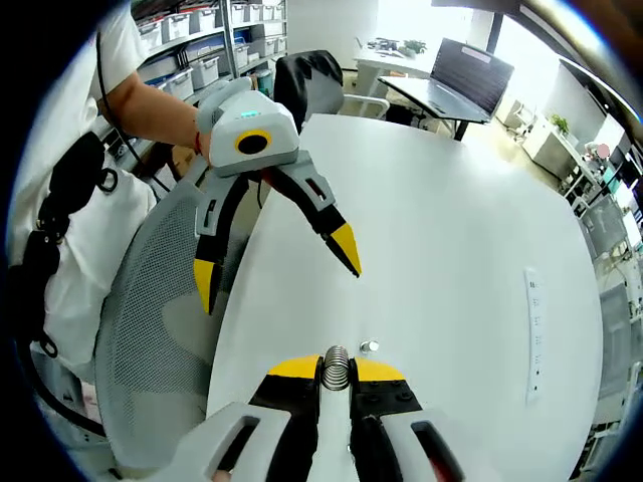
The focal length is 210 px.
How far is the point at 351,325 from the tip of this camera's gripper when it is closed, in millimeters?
168

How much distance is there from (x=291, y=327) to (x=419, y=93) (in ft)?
2.387

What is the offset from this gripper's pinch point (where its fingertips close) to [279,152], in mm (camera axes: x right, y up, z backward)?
(-46, 147, -29)

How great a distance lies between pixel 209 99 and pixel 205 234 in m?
0.112

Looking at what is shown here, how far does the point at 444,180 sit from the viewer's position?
43.2 centimetres

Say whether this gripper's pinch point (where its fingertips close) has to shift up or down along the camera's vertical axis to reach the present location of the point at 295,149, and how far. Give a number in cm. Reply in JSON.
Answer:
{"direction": "up", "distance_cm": 15.2}

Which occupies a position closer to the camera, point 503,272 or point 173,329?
point 173,329

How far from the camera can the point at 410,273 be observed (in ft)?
1.067

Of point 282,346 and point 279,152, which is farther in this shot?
point 282,346

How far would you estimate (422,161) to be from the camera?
459 mm

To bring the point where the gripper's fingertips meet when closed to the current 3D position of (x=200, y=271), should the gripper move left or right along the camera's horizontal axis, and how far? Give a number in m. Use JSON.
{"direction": "left", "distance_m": 0.115}

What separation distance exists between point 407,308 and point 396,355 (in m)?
0.073

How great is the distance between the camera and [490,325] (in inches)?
11.14

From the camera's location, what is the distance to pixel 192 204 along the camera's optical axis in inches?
10.09

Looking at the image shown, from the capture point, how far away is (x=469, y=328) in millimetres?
283

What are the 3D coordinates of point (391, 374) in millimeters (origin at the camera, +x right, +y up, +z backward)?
(28, -54, -86)

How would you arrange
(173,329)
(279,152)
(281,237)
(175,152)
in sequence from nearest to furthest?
(279,152) → (173,329) → (281,237) → (175,152)

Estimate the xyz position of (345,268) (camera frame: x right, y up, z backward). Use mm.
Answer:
(20, -18, -326)

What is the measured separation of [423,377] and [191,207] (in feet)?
1.370

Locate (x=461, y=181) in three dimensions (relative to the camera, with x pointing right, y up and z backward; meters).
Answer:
(0.323, 0.188, -0.437)

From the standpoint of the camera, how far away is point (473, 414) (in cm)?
21.5

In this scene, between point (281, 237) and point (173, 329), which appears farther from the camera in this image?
point (281, 237)

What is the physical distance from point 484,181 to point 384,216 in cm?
35.8

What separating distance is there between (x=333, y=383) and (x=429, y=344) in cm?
24.0

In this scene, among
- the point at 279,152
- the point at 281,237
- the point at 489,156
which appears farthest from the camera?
the point at 489,156

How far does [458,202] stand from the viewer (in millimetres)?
402

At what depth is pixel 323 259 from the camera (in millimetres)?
333
